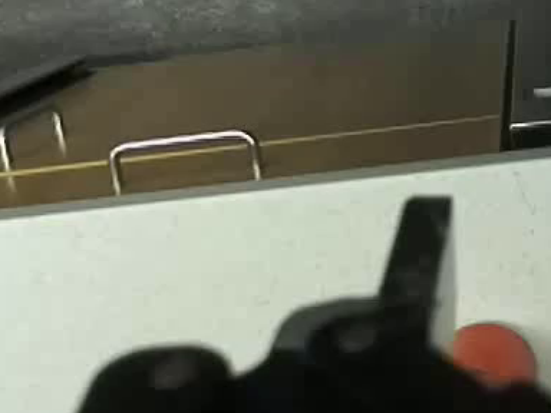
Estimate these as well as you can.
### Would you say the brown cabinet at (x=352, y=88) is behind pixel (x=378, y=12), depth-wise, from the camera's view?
No.

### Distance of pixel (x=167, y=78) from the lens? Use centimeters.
About 117.8 cm from the camera.

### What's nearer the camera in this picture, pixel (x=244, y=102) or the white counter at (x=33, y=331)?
That's the white counter at (x=33, y=331).

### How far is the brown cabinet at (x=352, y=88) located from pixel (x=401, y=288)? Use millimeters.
Close to 843 mm.

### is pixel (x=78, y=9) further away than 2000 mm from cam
No.

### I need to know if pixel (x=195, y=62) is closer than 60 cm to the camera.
No.

